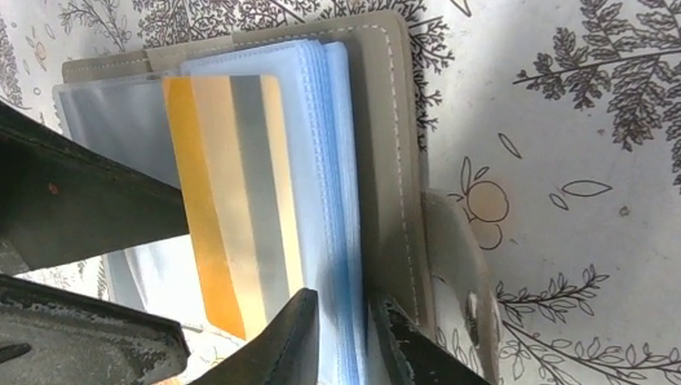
> How much extra distance from the camera does the surface at (536,264) have compared with the surface at (671,71)? (in m)
Depth difference is 0.024 m.
> How much extra distance from the camera does the surface at (4,269) have compared with the surface at (359,328)? (in m)
Depth difference is 0.047 m.
> How much extra distance from the camera does the surface at (88,124) have compared with the surface at (471,75)? (in m)
Depth difference is 0.094 m.
> How far does the surface at (388,355) lie from the point of view of this shot? (in m)
That's 0.095 m.
> How far do you reckon the surface at (359,328) is from the surface at (4,269)? (in m)
0.133 m
